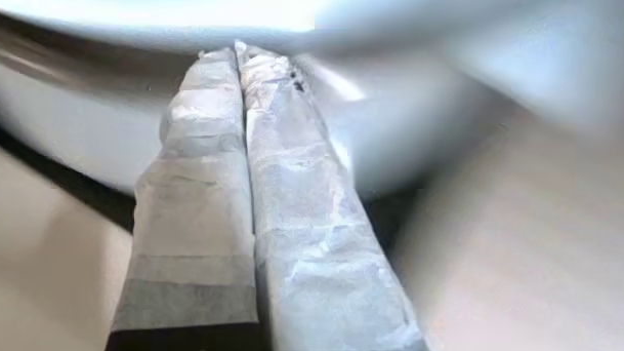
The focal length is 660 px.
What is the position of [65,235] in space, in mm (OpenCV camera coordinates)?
(-120, 30, 306)

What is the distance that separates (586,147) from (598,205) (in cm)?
3.1

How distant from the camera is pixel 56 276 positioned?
29.7 centimetres

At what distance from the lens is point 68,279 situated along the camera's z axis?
0.976 ft

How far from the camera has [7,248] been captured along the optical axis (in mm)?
300

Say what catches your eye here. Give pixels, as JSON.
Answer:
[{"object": "blurred pot", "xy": [101, 118]}]

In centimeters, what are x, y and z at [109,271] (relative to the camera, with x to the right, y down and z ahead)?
(-9.6, 4.5, 30.2)

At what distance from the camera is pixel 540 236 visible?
1.116 ft

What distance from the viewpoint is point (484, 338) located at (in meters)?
0.317

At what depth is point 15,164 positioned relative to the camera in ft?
1.047

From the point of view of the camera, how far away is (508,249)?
0.336 metres

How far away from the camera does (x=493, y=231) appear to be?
340 mm
